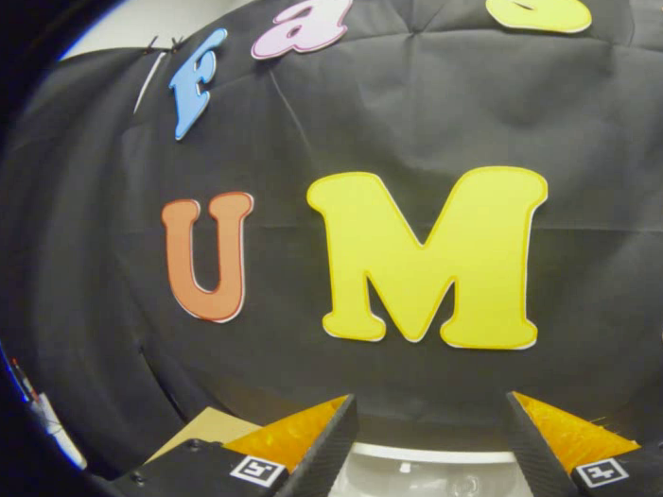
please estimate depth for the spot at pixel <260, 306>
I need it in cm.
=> 55.8 centimetres
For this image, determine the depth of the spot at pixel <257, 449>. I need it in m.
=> 0.089 metres
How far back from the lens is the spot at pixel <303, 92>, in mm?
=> 480 millimetres
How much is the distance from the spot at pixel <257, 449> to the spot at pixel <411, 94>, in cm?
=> 49.1 centimetres
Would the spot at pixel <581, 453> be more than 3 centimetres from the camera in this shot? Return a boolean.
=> true
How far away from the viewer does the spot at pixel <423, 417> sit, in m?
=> 0.433 metres
